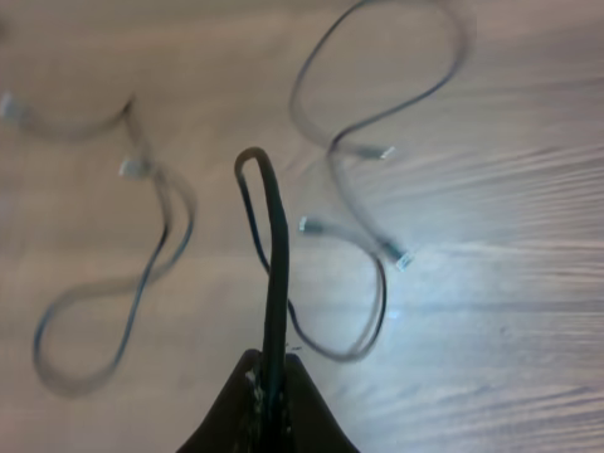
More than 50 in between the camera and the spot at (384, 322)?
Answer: No
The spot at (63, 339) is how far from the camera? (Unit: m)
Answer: Around 0.503 m.
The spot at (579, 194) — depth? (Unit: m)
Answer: I'd say 0.517 m.
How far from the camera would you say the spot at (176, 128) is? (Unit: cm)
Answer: 57.5 cm, roughly.
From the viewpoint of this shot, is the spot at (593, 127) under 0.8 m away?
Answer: Yes
